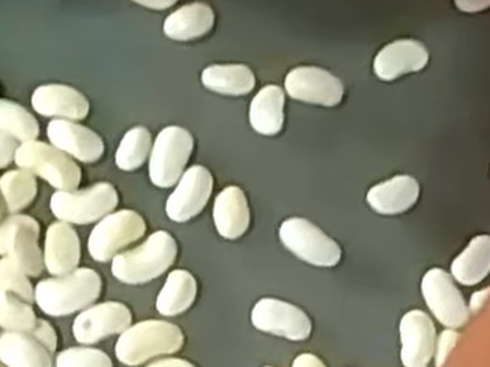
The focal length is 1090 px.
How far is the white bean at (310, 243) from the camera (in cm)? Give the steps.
Endpoints: (281, 223), (337, 265)
Physical size ≈ 2.5 cm
Size in pixels = √((337 − 281)² + (265 − 223)²) = 70 px
Distance from the camera = focal length × physical size / size in pixels = 1090 × 2.5 / 70 = 38.9 cm
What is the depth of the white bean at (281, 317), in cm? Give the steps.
Endpoints: (251, 310), (312, 329)
Physical size ≈ 2.2 cm
Size in pixels = √((312 − 251)² + (329 − 310)²) = 64 px
Distance from the camera = focal length × physical size / size in pixels = 1090 × 2.2 / 64 = 37.5 cm
